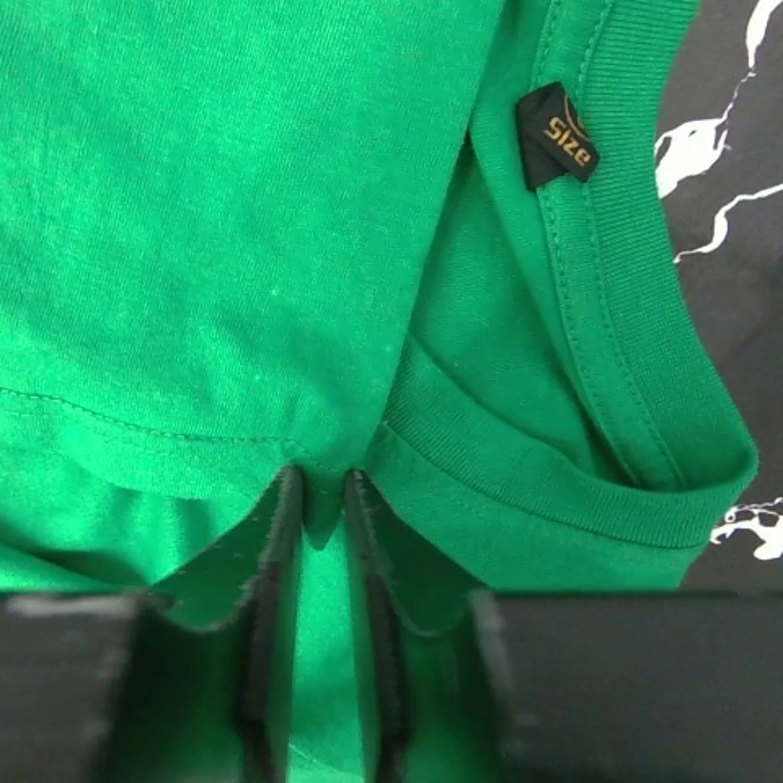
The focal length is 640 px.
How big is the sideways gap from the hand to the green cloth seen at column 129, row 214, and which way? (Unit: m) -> left: 0.037 m
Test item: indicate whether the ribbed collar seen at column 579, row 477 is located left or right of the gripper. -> right
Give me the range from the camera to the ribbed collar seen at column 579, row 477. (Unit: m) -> roughly 0.136 m
